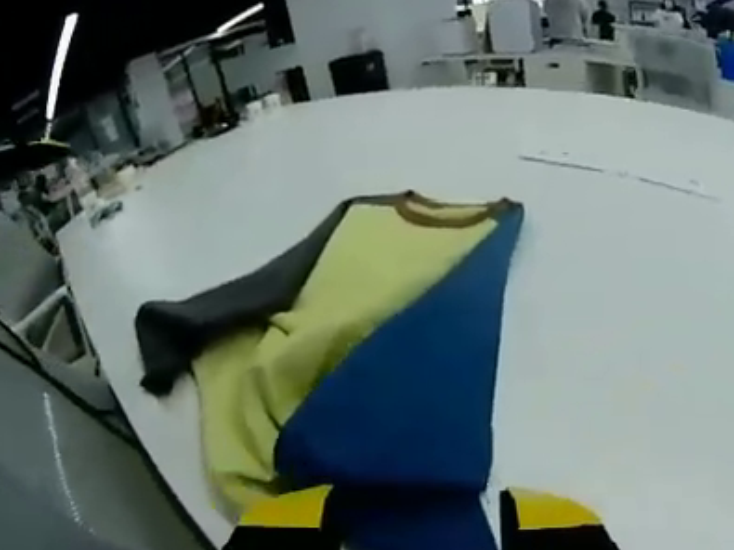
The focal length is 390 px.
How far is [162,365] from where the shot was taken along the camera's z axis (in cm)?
30.0

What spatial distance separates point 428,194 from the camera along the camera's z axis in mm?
484

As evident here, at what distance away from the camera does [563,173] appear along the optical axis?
459mm

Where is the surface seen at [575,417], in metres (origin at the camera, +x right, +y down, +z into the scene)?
(0.118, 0.081, 0.192)

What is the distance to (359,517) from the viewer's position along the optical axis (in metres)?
0.168

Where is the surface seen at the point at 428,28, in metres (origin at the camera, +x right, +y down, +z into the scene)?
(0.426, -2.065, 2.779)

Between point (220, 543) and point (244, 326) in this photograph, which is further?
point (244, 326)

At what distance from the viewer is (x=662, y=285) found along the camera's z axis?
25.5 cm

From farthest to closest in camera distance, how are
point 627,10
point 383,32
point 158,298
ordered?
1. point 627,10
2. point 383,32
3. point 158,298

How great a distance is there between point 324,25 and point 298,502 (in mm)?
3468

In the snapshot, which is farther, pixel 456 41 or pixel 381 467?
pixel 456 41

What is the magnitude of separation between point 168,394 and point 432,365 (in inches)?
9.10

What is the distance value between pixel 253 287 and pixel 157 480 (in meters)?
0.188

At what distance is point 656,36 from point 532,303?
6.067 ft

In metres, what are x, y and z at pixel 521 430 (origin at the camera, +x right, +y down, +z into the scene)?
(0.086, 0.087, 0.196)

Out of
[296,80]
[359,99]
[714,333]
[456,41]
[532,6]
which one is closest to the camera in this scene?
[714,333]

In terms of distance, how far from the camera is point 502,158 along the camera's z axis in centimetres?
53.9

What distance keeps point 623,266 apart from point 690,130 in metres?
0.574

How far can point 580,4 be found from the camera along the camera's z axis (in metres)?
3.165

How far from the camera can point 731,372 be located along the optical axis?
17.0 cm

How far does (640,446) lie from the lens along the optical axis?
161mm

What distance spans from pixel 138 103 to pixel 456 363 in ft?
24.048

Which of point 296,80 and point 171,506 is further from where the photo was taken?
point 296,80
